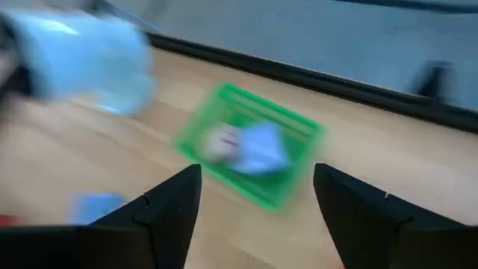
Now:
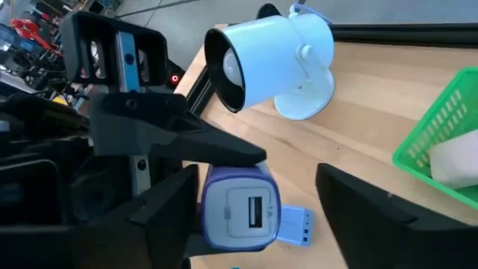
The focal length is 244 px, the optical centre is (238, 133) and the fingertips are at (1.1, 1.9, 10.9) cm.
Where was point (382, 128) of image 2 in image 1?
[181, 123]
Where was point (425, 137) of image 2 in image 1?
[193, 126]
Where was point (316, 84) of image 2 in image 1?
[131, 84]
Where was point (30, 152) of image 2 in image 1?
out of view
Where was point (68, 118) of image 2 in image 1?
out of view
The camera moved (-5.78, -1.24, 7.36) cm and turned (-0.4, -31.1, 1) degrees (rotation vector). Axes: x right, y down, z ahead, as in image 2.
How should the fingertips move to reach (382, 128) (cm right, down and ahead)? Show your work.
Same point in image 1: (181, 123)
Lens distortion: small
With the camera's turn undone = (181, 123) rotated by (0.4, 31.1, -1) degrees = (317, 121)
Shift in x = 317 - 382 = -65 px
Pixels from centre = 317 - 238 = 79 px
Depth = (focal length · move right - pixels from centre · move ahead) / shift = (244 · (-5.78) - 79 · 7.36) / (-65) = (-1410.32 - 581.44) / (-65) = -1991.76 / (-65) = 30.6 cm
Right of the camera ≈ 18.3 cm
Down from the camera ≈ -0.6 cm
From the fingertips = (right, down, depth) - fingertips = (18.3, -0.6, 30.6) - (1.1, 1.9, 10.9) = (17.2, -2.5, 19.7) cm
Would closing now pinch that exact spot? no
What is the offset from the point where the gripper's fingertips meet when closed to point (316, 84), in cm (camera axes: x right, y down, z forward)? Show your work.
Same point in image 1: (131, 84)
Lens distortion: small
With the camera's turn undone = (131, 84) rotated by (0.4, 31.1, -1) degrees = (269, 87)
Shift in x = 269 - 316 = -47 px
Pixels from centre = 269 - 238 = 31 px
Depth = (focal length · move right - pixels from centre · move ahead) / shift = (244 · (-5.78) - 31 · 7.36) / (-47) = (-1410.32 - 228.16) / (-47) = -1638.48 / (-47) = 34.9 cm
Right of the camera = (x - centre x) · depth / focal length = (316 - 238) · 34.9 / 244 = 11.2 cm
Down from the camera = (y - centre y) · depth / focal length = (84 - 133) · 34.9 / 244 = -7.0 cm
From the fingertips = (right, down, depth) - fingertips = (11.2, -7.0, 34.9) - (1.1, 1.9, 10.9) = (10.1, -8.9, 24.0) cm
Would closing now pinch that exact spot? no
